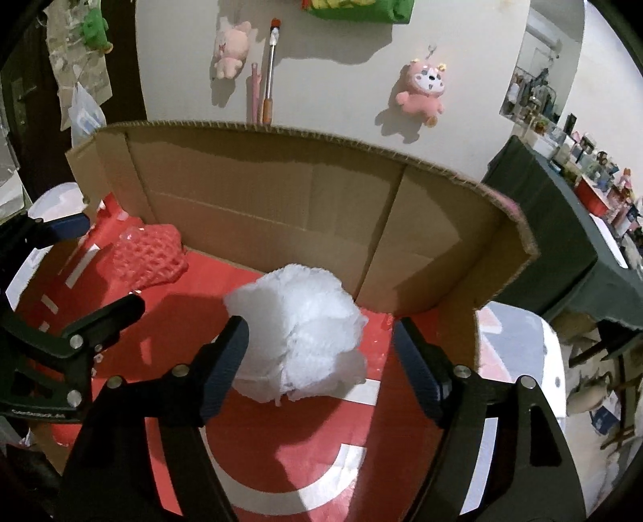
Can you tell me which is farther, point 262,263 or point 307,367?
point 262,263

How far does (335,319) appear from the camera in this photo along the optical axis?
13.5 cm

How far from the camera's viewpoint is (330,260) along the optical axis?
181 mm

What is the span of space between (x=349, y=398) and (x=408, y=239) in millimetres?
122

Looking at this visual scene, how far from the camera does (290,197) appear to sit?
0.149 m

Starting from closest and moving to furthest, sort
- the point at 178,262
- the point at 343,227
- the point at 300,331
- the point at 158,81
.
the point at 300,331 < the point at 343,227 < the point at 178,262 < the point at 158,81

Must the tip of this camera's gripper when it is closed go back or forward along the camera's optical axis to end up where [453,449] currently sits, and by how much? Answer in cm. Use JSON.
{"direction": "back", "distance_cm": 8.8}

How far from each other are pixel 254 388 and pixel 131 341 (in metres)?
0.129

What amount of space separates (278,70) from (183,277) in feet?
3.134

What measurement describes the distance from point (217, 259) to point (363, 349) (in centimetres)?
15.6

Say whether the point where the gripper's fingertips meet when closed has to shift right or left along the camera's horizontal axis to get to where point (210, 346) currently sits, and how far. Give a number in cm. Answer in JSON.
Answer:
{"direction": "left", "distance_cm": 4.3}

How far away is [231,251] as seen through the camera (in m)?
0.211

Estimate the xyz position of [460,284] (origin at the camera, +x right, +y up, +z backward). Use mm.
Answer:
(100, -20, -154)

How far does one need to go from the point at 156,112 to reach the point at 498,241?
62.37 inches

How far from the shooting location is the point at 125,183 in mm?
183

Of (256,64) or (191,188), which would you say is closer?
(191,188)

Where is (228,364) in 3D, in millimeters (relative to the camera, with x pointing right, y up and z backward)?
(-35, -42, -85)

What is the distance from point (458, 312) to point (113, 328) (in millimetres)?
203

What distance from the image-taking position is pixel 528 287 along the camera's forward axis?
0.528m

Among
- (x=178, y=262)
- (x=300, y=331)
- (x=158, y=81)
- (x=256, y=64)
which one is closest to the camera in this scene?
(x=300, y=331)

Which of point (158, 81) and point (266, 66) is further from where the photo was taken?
point (158, 81)

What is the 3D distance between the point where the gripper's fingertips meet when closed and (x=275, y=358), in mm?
35

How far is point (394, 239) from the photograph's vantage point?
147 millimetres

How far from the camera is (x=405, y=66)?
66.5 centimetres

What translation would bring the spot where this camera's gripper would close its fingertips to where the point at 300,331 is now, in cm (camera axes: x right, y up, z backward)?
(-1.2, -0.5, -0.3)

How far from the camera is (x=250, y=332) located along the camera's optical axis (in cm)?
13.6

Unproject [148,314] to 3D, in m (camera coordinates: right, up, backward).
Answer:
(-0.154, -0.052, -0.181)
